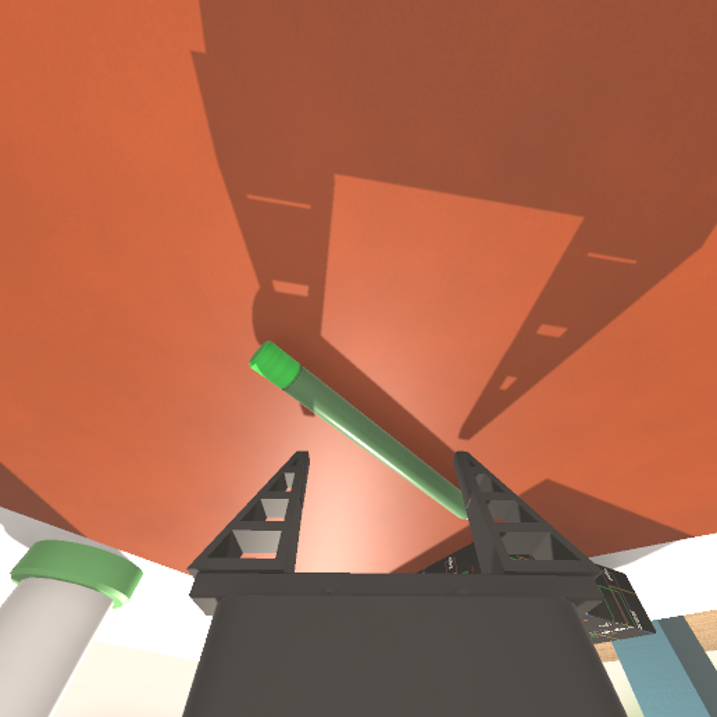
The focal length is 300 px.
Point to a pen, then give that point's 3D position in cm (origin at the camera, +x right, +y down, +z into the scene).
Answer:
(353, 424), at (-0.2, 2.5, 10.9)

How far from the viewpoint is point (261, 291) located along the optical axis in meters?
0.091

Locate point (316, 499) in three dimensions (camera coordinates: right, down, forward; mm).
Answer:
(-24, 77, 161)

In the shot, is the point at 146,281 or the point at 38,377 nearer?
the point at 146,281

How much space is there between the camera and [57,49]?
0.062 m

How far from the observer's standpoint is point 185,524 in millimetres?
192

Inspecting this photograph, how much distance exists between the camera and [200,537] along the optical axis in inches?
7.96

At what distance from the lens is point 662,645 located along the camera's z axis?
1.349 m

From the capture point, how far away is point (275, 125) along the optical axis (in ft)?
0.221

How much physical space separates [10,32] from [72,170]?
0.076 feet

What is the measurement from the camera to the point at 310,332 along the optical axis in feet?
0.322

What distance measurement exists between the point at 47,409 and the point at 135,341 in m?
0.071

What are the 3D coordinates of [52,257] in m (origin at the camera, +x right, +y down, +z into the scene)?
(-0.091, -0.029, 0.089)

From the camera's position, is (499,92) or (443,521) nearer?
(499,92)

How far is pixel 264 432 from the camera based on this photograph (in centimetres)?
13.0

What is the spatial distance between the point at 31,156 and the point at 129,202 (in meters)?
0.023

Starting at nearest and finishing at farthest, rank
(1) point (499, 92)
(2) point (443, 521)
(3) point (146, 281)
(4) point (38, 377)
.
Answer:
(1) point (499, 92)
(3) point (146, 281)
(4) point (38, 377)
(2) point (443, 521)

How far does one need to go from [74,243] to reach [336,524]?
174 mm
